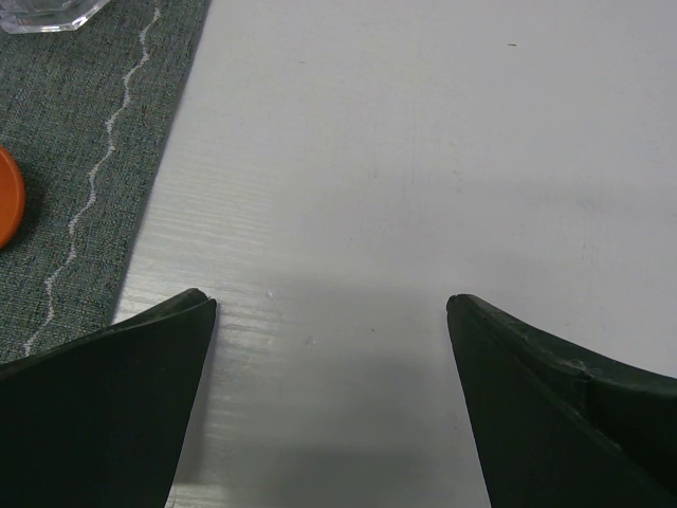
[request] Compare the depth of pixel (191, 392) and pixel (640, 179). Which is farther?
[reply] Pixel (640, 179) is further away.
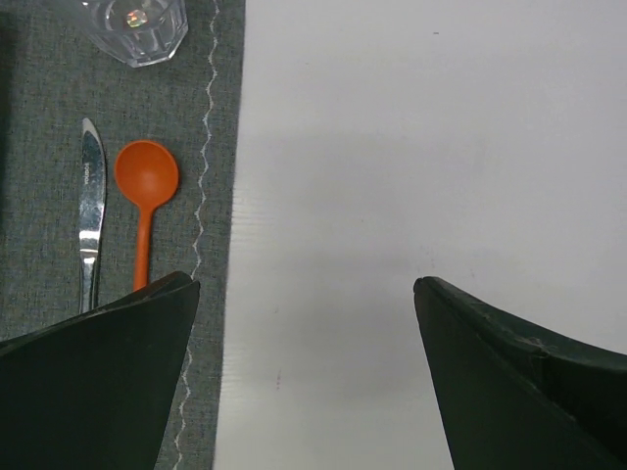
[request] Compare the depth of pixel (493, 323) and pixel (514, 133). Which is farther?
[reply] Pixel (514, 133) is further away.
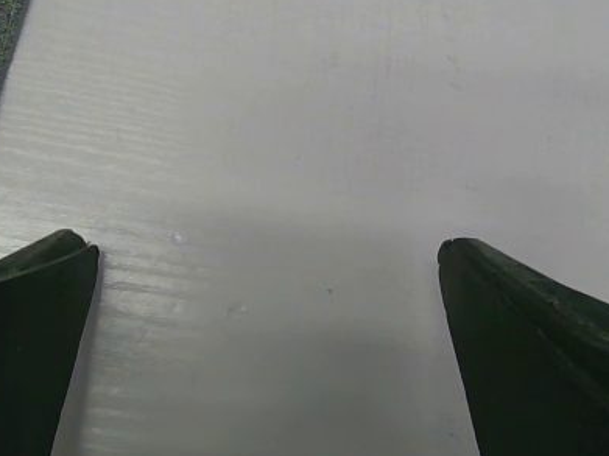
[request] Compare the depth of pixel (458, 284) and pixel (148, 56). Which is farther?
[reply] Pixel (148, 56) is further away.
